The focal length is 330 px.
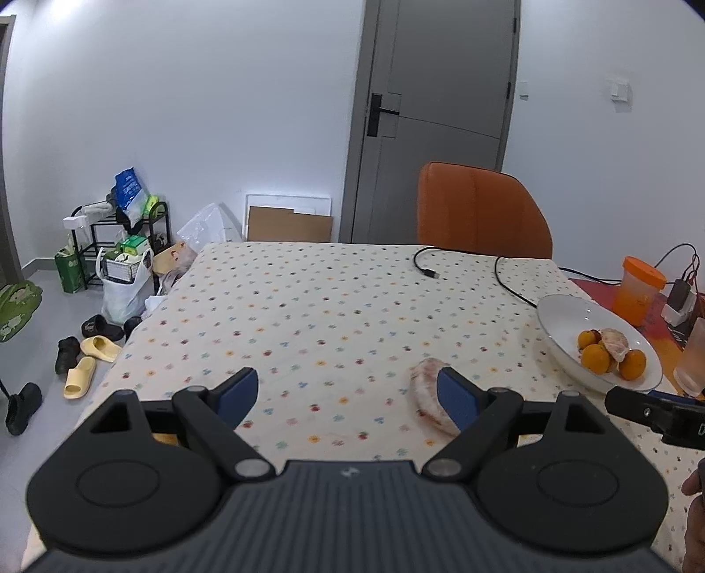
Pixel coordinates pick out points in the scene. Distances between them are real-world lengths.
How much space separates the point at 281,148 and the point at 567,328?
63.03 inches

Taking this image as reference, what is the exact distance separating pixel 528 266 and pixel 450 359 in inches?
15.45

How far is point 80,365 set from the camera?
1046mm

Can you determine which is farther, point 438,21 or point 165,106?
point 165,106

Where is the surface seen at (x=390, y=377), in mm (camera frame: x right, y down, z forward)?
(38, 79, 306)

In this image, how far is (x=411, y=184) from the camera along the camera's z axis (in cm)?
173.0

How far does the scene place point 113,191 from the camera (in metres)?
1.413

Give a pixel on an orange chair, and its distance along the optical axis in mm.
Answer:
(480, 211), 783 mm

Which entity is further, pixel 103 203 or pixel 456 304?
pixel 103 203

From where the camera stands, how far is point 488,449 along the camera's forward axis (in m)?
0.066

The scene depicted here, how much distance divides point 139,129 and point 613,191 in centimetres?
232.4

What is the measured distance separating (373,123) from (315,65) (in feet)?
1.461

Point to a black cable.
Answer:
(427, 273)

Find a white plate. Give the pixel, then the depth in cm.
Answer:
(559, 314), 40.0 cm

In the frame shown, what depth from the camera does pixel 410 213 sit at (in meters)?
1.813

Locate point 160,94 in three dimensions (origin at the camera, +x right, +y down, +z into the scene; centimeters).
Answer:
(-105.5, -111.0, 133.9)

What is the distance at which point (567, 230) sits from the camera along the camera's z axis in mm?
1189

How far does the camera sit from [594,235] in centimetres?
102.1

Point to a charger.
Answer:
[678, 299]

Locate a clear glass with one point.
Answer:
(695,356)

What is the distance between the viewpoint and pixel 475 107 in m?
1.525

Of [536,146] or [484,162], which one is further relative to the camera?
[484,162]
